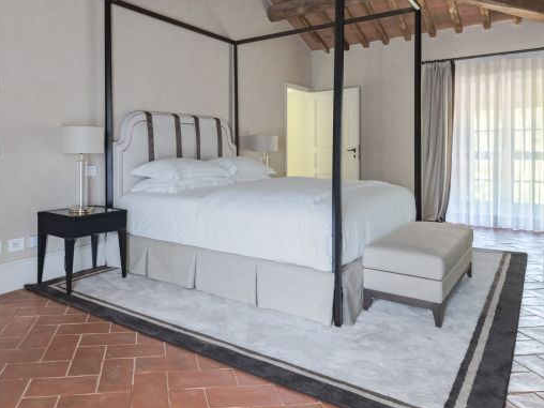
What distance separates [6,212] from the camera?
3245mm

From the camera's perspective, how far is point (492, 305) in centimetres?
329

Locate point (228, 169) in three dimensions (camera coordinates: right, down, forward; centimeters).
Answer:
(-45, -35, 439)

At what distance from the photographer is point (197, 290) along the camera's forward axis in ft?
11.1

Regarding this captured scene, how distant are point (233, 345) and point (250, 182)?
1916 mm

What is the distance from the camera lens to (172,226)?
344 centimetres

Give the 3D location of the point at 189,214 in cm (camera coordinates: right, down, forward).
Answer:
(-64, 7, 335)

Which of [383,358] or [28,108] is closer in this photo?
[383,358]

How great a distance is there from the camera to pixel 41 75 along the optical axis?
334cm

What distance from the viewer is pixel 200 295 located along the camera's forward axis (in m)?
3.29

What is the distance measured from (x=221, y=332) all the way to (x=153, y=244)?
3.90 feet

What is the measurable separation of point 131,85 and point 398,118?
173 inches

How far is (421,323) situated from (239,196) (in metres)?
1.40

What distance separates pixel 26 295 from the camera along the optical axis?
3235mm

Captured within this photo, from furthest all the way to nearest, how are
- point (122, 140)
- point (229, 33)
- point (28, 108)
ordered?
point (229, 33) > point (122, 140) > point (28, 108)

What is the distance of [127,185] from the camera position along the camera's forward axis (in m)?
3.97

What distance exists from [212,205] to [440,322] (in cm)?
162

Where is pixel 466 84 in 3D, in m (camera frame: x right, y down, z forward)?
(2.68, -1.71, 6.56)

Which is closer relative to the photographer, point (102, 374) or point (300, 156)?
point (102, 374)

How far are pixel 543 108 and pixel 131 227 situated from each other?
5429 mm

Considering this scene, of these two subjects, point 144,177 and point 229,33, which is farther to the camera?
point 229,33

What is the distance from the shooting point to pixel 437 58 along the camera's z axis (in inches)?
265

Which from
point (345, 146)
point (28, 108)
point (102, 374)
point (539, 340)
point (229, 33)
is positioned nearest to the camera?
point (102, 374)
